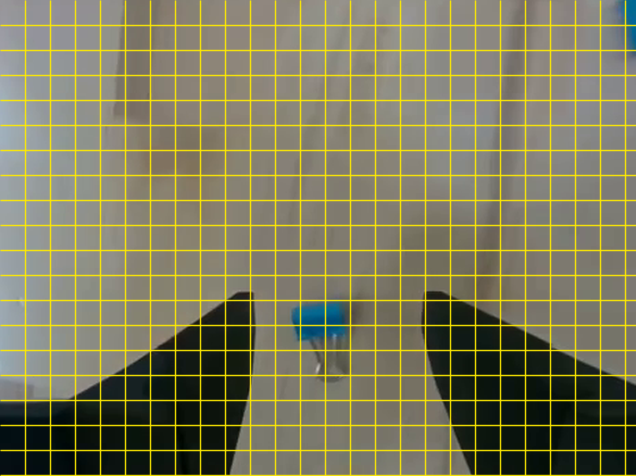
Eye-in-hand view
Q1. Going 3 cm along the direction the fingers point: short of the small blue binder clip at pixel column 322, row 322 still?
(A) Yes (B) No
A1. (B) No

